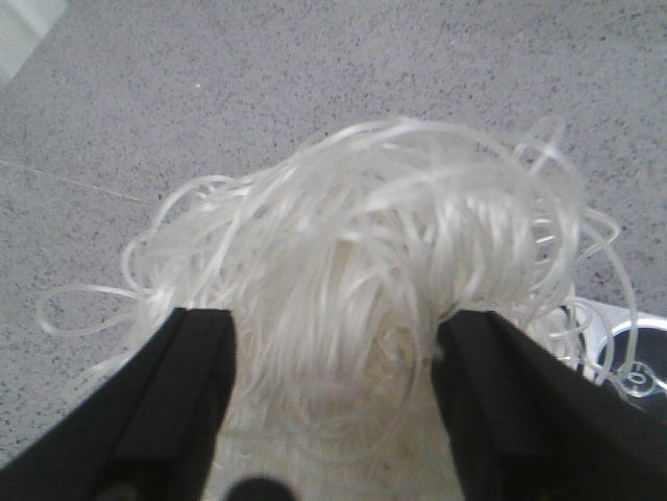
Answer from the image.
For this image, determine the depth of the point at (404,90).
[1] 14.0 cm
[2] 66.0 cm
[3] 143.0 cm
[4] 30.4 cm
4
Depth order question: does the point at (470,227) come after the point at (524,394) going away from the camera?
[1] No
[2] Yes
2
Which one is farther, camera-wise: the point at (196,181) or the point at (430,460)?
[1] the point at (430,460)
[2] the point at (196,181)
2
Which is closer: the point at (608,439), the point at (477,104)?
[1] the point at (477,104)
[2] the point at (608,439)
2
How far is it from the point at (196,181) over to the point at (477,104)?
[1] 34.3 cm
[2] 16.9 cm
2
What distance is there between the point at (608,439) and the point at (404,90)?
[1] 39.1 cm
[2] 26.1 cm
2
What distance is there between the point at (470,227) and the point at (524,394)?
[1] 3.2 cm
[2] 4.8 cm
2
